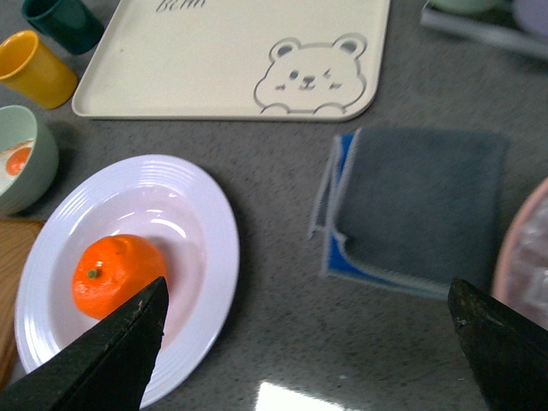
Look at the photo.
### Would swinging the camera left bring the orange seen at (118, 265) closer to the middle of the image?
yes

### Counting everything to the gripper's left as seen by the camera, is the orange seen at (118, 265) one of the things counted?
yes

